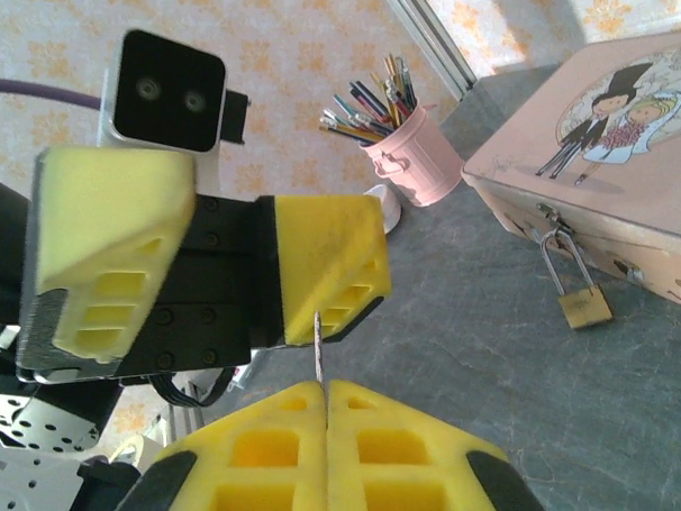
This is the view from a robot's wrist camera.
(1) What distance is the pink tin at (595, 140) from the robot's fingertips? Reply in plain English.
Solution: Straight-line range from the fingertips to the pink tin at (595, 140): 323 millimeters.
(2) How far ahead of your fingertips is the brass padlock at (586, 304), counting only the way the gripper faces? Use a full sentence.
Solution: Counting only the direction the gripper points, the brass padlock at (586, 304) is ahead of the jaw tips by 195 millimeters.
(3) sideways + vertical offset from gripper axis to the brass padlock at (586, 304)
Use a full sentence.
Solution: To line the gripper up with the brass padlock at (586, 304) in its own frame, it should move 186 millimeters to the right and 110 millimeters down.
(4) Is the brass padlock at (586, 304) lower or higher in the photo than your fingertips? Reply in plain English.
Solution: In the photo, the brass padlock at (586, 304) appears higher than the fingertips.
